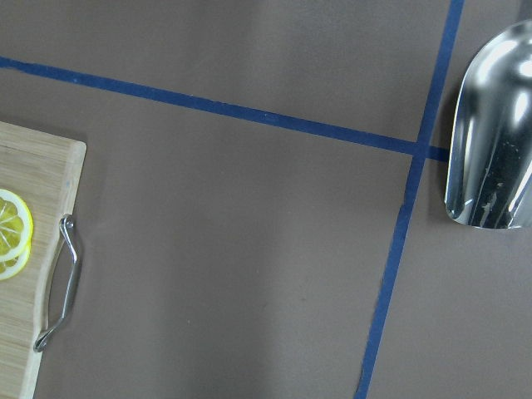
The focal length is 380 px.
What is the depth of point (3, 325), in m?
0.330
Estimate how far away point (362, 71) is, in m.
0.307
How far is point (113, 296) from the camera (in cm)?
33.4
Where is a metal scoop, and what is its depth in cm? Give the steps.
Pixel: (488, 194)
Endpoints: (488, 42), (488, 228)
Apparent span = 228 - 42 = 186 px
True span ≈ 13.9 cm
Depth = focal length × true span / apparent span = 380 × 13.9 / 186 = 28.4 cm
